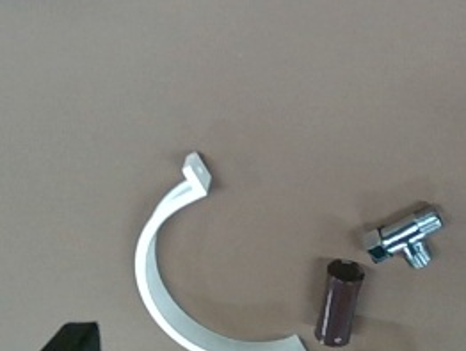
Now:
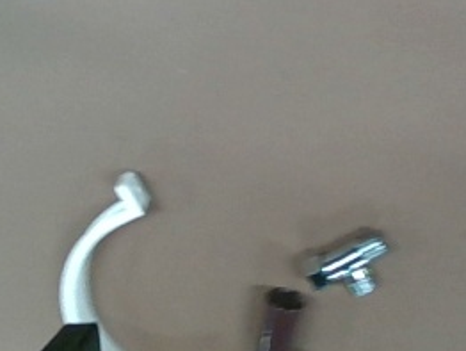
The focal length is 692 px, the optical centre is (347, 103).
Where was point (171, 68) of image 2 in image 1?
[229, 52]
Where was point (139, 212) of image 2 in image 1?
[203, 192]
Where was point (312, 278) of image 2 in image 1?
[372, 252]
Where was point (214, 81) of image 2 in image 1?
[271, 63]
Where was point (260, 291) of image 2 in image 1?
[322, 262]
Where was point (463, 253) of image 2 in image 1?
out of view
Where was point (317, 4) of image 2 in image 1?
out of view
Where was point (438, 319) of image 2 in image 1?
out of view
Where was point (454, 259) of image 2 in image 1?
out of view
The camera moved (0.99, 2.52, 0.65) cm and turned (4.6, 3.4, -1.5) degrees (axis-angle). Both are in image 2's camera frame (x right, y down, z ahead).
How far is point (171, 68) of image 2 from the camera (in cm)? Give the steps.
Same point in image 1: (229, 52)
Lens distortion: small
Corrected for the turn = (229, 52) rotated by (-4.6, -3.4, 1.5) degrees = (187, 104)
Shift in y = 104 - 68 = 36 px
Pixels from centre = 104 - 103 = 1 px
Depth = (focal length × move down - pixels from centre × move ahead) / shift = (692 × 2.52 - 1 × 0.65) / 36 = (1743.84 - 0.65) / 36 = 1743.19 / 36 = 48.4 cm
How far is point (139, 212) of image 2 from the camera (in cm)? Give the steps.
Same point in image 1: (203, 192)
Lens distortion: small
Corrected for the turn = (203, 192) rotated by (-4.6, -3.4, 1.5) degrees = (154, 246)
Shift in y = 246 - 212 = 34 px
Pixels from centre = 246 - 103 = 143 px
Depth = (focal length × move down - pixels from centre × move ahead) / shift = (692 × 2.52 - 143 × 0.65) / 34 = (1743.84 - 92.95) / 34 = 1650.89 / 34 = 48.6 cm
